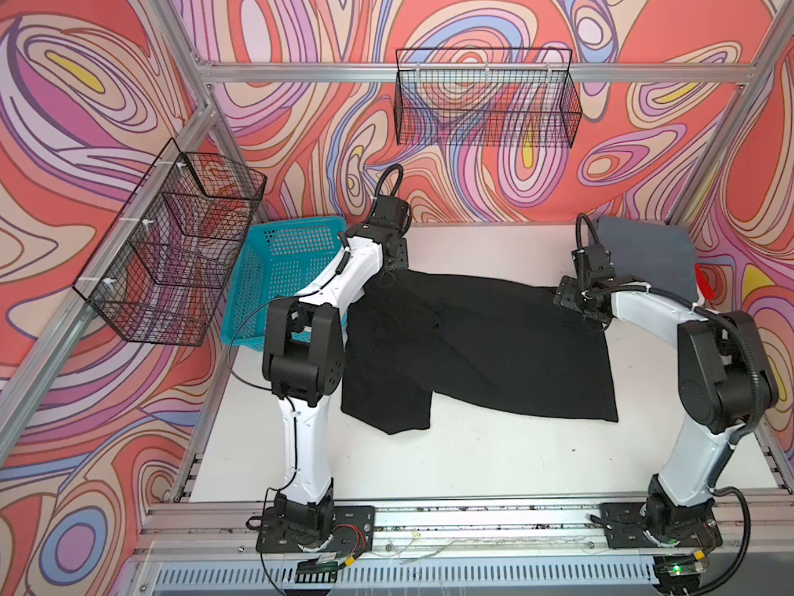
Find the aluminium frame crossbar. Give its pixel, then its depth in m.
(208, 73), 0.911 m
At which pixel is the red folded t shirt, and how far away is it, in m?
(708, 292), 1.058 m
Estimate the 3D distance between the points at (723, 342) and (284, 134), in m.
1.017
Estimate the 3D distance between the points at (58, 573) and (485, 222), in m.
1.109
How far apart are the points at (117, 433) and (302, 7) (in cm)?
84.8
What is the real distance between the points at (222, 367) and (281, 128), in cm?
59.4
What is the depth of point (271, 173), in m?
1.131
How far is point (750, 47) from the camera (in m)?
0.918
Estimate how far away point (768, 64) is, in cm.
90.5
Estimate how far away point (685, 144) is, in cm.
109.9
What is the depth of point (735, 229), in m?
1.022
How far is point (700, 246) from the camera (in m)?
1.165
